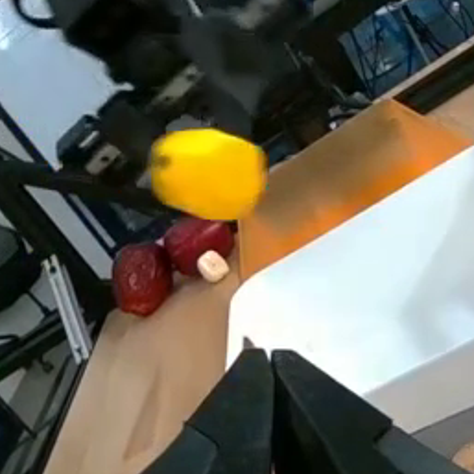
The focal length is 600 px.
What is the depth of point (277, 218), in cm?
65.8
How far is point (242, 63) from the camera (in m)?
0.349
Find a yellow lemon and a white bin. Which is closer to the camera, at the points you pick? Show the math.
Yellow lemon: pixel (207, 166), depth: about 30.8 cm
White bin: pixel (462, 290), depth: about 38.9 cm
Comparison: 30.8 < 38.9
Closer to the camera: yellow lemon
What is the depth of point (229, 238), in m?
0.703
